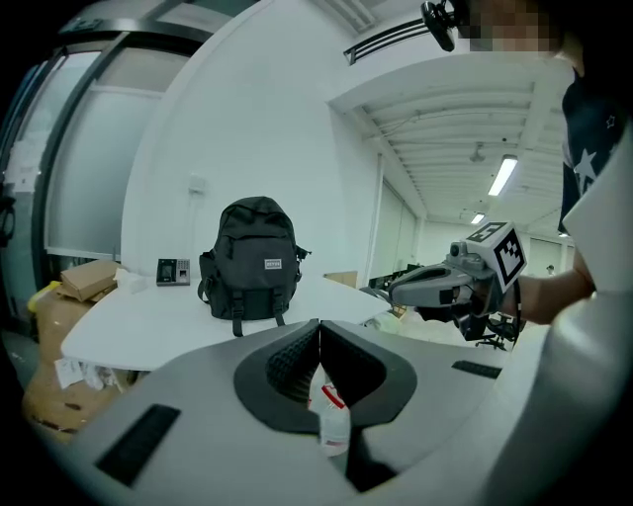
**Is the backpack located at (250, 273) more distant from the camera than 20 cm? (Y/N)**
Y.

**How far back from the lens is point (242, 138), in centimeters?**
72.2 cm.

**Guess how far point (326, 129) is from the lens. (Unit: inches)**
45.5 in.

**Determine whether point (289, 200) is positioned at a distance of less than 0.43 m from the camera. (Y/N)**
N.

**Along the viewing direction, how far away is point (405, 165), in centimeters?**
232.0 cm.

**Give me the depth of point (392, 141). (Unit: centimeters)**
179.3 cm.

